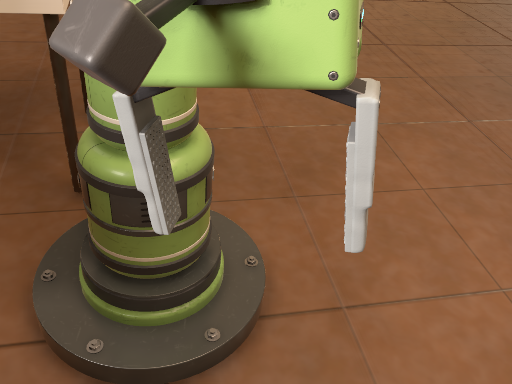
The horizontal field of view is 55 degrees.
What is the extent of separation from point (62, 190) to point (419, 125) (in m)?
1.087

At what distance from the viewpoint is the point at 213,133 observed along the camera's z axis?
4.656 ft

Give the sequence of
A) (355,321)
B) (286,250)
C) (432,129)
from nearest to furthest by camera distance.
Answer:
(355,321)
(286,250)
(432,129)

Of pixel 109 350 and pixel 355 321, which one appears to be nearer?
pixel 109 350

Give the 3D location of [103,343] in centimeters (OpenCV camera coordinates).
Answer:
(-24.2, 24.0, 77.3)

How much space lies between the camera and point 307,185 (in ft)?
4.092

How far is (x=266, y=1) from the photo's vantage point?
19.0 cm

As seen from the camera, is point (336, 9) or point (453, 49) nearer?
point (336, 9)

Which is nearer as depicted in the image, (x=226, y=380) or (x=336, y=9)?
(x=336, y=9)

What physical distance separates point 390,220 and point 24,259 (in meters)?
0.805

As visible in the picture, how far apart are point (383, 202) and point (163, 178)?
100.6cm

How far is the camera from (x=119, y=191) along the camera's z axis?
0.674 metres

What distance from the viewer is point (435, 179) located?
1.319m

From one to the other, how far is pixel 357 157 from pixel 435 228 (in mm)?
995

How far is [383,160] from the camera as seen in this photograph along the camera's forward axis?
4.514 feet

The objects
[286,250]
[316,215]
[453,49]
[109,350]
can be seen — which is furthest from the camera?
[453,49]

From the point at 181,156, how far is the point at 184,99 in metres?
0.083

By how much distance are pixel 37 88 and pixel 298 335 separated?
3.897ft

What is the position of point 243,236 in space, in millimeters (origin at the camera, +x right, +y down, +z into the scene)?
(-26, 92, 1003)

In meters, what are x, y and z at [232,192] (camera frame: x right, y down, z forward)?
(-0.058, 0.001, 1.197)

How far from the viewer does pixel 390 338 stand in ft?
2.898

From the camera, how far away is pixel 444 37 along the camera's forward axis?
7.603 ft

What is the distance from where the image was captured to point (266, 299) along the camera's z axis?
933 millimetres
